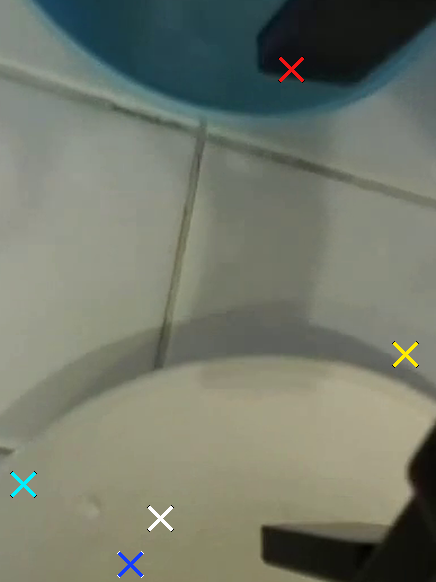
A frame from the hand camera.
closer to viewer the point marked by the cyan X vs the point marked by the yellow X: The point marked by the cyan X
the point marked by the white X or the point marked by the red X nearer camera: The point marked by the red X
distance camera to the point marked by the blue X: 228 mm
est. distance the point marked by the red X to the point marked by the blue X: 138 mm
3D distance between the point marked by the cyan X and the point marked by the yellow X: 142 mm
